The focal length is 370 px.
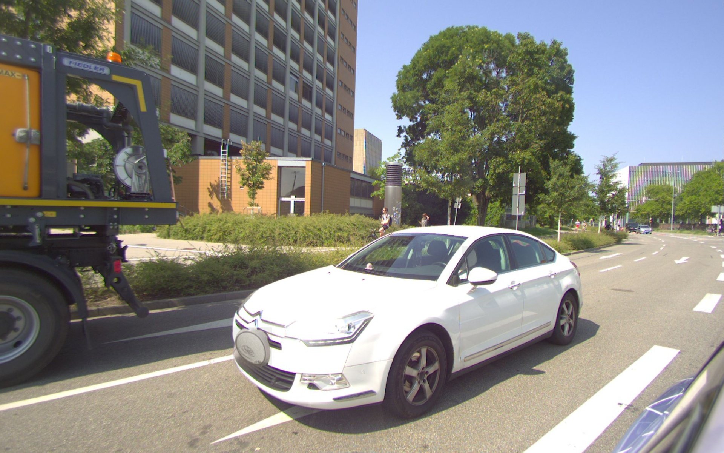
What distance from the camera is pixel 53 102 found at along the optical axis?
4.85m

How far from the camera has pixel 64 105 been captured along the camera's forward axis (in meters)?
4.97

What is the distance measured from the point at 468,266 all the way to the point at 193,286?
5415 millimetres

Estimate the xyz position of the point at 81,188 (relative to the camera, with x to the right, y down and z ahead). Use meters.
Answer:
(-4.00, -0.47, 5.42)

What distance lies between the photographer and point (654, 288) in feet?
28.9

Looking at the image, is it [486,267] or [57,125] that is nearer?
[486,267]

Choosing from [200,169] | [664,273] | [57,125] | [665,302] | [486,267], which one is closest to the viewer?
[486,267]

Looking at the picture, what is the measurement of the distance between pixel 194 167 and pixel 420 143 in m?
20.1

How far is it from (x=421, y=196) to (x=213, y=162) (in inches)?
1004

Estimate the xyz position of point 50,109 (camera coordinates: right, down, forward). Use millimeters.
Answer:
(-3878, -1367, 4729)

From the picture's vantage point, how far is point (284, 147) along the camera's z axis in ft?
144

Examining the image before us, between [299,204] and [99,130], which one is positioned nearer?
[99,130]

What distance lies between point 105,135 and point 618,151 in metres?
33.9

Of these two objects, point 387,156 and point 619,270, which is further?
point 387,156

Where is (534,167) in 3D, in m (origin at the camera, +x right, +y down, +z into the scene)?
(13.96, -4.19, 29.51)

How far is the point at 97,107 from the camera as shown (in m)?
5.19

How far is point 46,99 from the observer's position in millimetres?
4734

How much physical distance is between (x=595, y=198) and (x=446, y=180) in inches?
920

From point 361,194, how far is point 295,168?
26.4 feet

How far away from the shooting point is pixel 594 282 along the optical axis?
9.72m

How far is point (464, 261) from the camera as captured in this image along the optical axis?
3.61 m

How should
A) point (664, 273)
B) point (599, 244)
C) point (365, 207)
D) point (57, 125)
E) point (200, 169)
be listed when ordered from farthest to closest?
point (365, 207)
point (200, 169)
point (599, 244)
point (664, 273)
point (57, 125)

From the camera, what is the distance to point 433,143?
43.4 feet
